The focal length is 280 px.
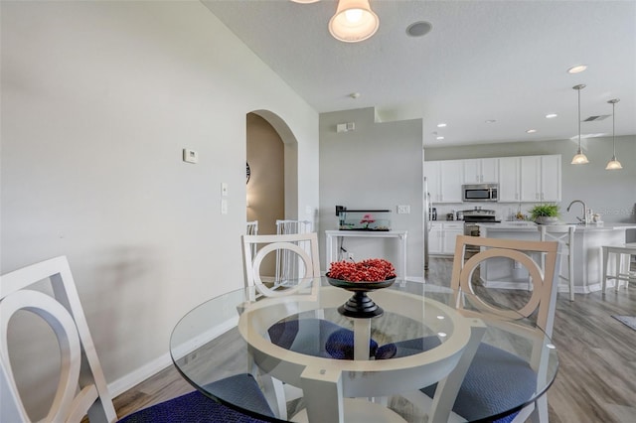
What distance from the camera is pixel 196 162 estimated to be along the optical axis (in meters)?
2.17

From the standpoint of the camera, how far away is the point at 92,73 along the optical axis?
1499 mm

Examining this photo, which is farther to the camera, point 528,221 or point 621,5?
point 528,221

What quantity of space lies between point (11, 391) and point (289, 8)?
261 centimetres

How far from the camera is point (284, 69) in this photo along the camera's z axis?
10.5 ft

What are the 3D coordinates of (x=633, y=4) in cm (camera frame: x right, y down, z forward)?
(241, -158, 215)

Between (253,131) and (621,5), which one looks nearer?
(621,5)

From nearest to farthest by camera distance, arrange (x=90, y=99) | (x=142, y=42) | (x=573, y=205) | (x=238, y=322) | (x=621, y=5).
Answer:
1. (x=238, y=322)
2. (x=90, y=99)
3. (x=142, y=42)
4. (x=621, y=5)
5. (x=573, y=205)

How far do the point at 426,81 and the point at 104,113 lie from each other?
3332 millimetres

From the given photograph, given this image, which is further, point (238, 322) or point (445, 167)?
point (445, 167)

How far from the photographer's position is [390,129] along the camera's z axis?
172 inches

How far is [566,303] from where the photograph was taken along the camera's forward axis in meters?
3.24

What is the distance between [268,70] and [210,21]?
0.93 m

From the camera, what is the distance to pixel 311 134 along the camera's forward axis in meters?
4.40

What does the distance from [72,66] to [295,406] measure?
1.97 m

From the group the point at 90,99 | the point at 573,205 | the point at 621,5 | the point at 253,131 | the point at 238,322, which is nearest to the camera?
the point at 238,322

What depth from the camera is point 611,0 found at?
2119mm

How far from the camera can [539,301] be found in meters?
1.27

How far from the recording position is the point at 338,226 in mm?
4547

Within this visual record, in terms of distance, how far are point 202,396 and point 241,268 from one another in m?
1.77

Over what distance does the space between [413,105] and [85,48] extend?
3972mm

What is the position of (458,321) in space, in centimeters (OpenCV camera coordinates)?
(57, 45, 115)

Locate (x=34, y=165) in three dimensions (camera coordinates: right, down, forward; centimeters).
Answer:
(-127, -21, 126)
